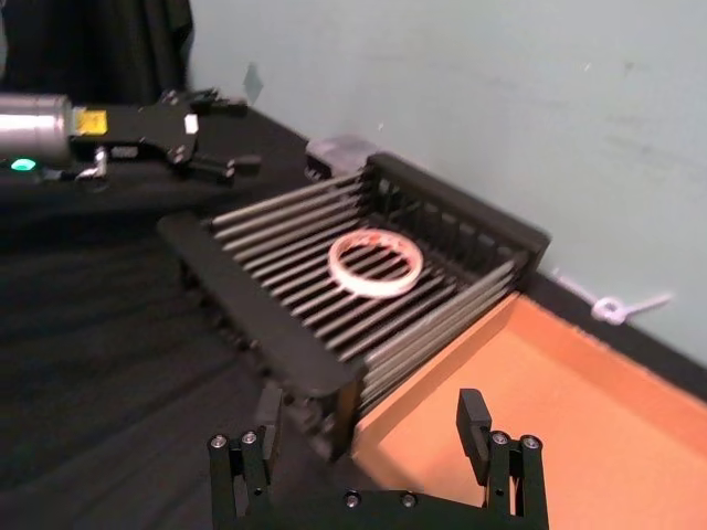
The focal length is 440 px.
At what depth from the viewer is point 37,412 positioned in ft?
1.005

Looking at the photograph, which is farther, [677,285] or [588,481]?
[677,285]

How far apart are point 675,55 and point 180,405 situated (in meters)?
0.457

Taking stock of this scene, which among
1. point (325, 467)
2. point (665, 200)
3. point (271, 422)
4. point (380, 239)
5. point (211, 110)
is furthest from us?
point (380, 239)

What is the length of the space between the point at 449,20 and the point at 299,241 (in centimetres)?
28.9

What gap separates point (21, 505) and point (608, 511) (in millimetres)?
365

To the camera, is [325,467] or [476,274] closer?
[325,467]

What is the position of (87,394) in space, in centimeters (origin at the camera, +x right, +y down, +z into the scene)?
(-20.0, 9.2, 32.1)

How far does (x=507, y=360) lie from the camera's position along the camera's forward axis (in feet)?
1.235

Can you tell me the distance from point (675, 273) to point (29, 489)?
514 millimetres

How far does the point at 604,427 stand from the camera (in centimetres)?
33.0

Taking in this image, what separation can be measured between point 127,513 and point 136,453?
0.130 ft

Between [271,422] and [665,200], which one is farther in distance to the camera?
[665,200]

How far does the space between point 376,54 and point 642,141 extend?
34.3 centimetres

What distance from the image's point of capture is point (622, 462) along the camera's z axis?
1.014 feet

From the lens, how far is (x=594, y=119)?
38.8cm

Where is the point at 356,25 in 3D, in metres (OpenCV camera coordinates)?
(0.000, -0.328, 0.577)

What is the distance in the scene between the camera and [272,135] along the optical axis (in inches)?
29.39

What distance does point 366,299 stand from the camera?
417mm

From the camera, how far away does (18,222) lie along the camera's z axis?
48.5cm

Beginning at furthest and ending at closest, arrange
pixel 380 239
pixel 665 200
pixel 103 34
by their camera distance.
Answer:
pixel 103 34
pixel 380 239
pixel 665 200

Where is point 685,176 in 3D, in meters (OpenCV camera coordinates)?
(0.267, -0.078, 0.350)

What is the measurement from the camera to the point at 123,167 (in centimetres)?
60.7
